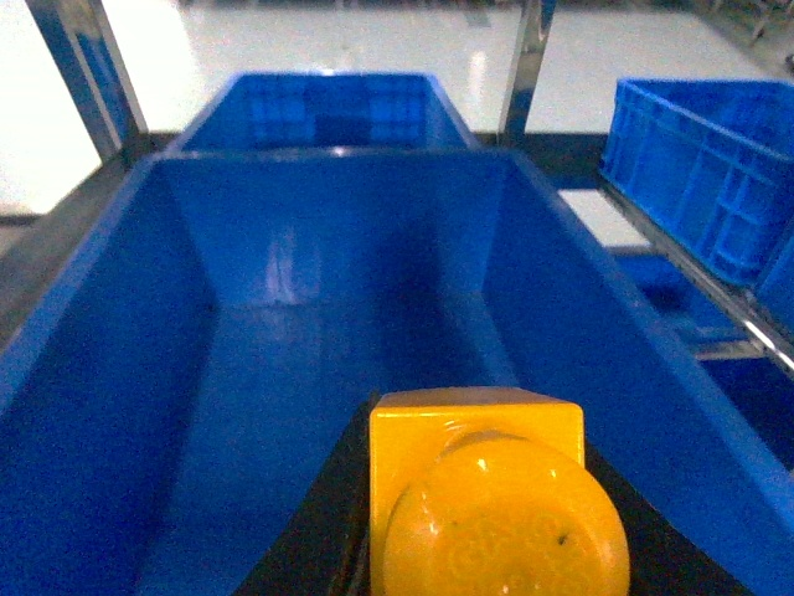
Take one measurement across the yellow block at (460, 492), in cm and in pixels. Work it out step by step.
Physical span ≈ 3.2 cm
Opposite edges: (370, 492), (606, 492)
Apparent span = 606 - 370 = 236 px
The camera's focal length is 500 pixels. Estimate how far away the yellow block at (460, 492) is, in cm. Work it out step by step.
Depth = focal length * physical span / apparent span = 500 * 3.2 / 236 = 6.8 cm
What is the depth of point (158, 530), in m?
0.364
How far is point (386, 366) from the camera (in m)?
0.494
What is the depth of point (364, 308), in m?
0.558
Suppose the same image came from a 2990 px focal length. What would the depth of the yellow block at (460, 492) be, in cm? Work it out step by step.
Depth = focal length * physical span / apparent span = 2990 * 3.2 / 236 = 40.5 cm
